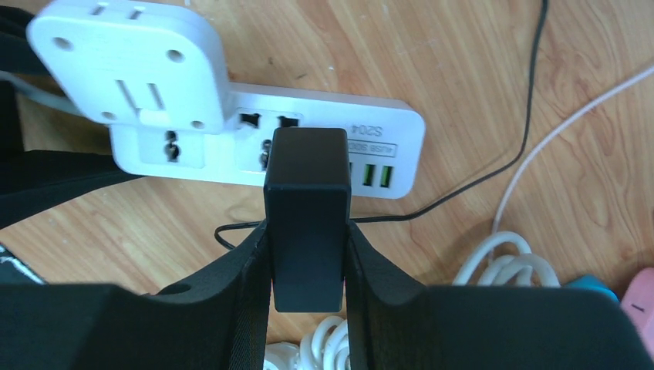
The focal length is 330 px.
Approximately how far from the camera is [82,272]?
0.24 metres

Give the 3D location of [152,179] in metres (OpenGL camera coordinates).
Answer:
(-0.110, 0.002, -0.211)

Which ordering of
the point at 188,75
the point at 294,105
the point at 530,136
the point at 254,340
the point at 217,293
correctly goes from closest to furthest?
the point at 217,293
the point at 254,340
the point at 188,75
the point at 294,105
the point at 530,136

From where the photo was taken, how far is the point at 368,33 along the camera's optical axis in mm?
177

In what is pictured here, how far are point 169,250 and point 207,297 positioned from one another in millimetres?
191

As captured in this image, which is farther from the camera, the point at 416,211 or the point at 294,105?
the point at 416,211

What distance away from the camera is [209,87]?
0.13 metres

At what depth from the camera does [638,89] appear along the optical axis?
186mm

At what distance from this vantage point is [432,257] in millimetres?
232

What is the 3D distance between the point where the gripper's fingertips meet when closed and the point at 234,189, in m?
0.08

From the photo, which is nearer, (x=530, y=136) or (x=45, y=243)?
(x=530, y=136)

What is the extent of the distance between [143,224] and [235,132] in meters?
0.11

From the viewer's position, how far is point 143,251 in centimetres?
23.3

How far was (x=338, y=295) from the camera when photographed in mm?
138

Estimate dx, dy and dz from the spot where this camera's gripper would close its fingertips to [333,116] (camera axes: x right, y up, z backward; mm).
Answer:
(11, 53, -15)

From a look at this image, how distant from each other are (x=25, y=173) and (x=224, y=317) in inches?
6.19

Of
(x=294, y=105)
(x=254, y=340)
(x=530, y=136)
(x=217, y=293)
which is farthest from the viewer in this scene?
(x=530, y=136)

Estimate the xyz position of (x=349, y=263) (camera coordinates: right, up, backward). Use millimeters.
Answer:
(9, -28, -115)

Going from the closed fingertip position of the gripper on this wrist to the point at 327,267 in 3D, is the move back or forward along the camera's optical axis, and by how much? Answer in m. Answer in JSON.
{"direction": "back", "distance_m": 0.020}

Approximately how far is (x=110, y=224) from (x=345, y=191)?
0.19 m

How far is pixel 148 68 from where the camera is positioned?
0.12m

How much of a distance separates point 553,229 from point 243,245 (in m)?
0.21

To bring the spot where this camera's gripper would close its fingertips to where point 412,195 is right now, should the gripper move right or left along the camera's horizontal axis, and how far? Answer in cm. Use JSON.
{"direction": "right", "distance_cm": 6.2}

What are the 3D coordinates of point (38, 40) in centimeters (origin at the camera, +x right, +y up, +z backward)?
(-10.1, 5.0, -11.6)

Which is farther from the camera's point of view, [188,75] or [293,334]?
[293,334]

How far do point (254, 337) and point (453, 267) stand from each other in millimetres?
176

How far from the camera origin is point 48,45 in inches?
4.65
